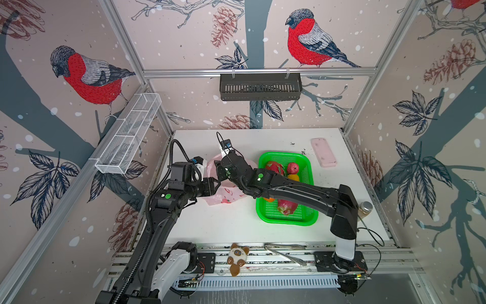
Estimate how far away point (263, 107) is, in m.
1.17
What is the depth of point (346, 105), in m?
1.15
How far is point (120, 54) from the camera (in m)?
0.85
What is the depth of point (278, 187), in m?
0.52
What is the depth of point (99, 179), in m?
0.70
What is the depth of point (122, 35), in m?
0.81
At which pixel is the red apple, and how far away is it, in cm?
(292, 167), 97.2 cm
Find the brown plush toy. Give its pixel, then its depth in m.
(237, 256), 0.736 m
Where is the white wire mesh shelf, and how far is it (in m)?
(131, 127), 0.827 m
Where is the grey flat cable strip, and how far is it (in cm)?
(269, 246), 79.9 cm
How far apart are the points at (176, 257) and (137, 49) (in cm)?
92.9
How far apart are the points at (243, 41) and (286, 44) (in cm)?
21.3
